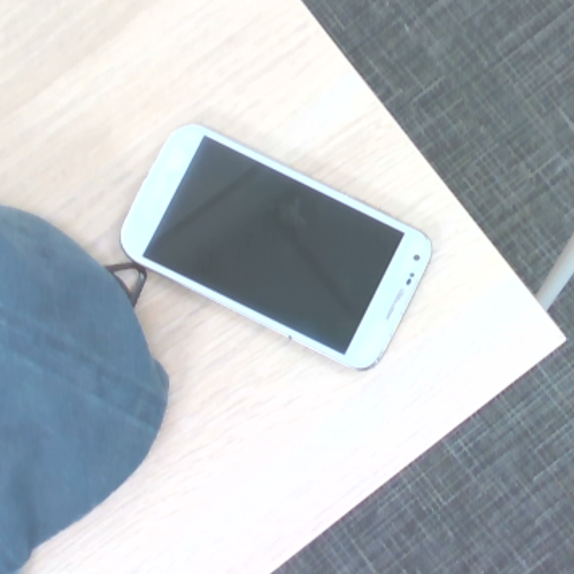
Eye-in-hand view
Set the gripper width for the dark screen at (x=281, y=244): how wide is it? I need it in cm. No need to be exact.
6 centimeters.
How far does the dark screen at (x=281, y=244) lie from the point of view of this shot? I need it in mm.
432 millimeters.
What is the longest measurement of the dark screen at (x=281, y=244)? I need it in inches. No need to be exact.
4 inches.
